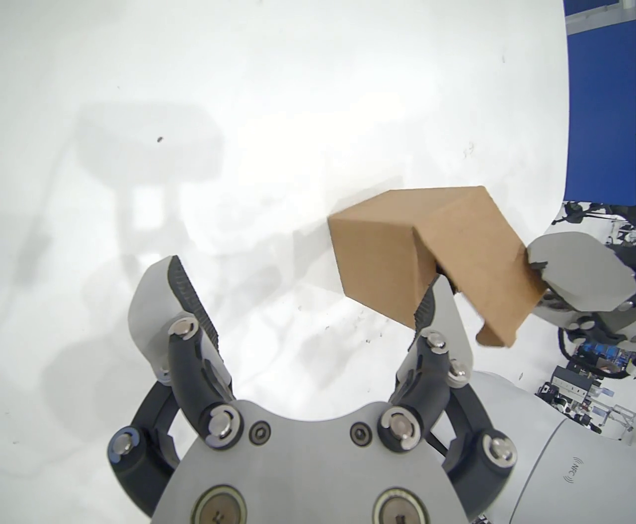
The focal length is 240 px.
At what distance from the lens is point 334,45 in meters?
0.163

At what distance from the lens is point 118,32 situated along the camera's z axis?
0.105m

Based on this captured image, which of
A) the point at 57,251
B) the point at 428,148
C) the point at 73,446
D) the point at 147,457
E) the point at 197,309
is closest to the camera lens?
the point at 147,457

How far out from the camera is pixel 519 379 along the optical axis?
11.491ft

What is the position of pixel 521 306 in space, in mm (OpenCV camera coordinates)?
(123, 22, 132)

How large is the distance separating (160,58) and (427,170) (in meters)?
0.242

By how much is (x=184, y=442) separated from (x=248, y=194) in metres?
0.197

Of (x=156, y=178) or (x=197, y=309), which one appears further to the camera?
(x=156, y=178)

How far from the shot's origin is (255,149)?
0.507 ft

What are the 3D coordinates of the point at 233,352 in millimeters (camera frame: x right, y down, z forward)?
(-59, 65, 183)

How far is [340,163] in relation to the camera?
0.191m

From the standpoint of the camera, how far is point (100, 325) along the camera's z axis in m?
0.133

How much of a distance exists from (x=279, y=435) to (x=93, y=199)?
14.4 centimetres

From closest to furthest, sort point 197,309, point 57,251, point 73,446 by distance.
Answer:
point 197,309
point 57,251
point 73,446

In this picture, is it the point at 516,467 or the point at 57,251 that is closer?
the point at 57,251

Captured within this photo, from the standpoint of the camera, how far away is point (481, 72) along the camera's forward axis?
25.6 centimetres

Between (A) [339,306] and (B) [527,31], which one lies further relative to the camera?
(B) [527,31]

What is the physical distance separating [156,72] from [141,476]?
0.570 ft

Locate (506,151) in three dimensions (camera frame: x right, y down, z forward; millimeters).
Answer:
(286, -169, 327)

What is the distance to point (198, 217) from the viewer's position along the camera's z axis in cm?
14.7

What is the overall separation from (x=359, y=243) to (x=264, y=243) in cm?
7.0

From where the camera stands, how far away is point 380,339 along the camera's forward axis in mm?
276

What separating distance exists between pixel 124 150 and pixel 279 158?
0.090 metres
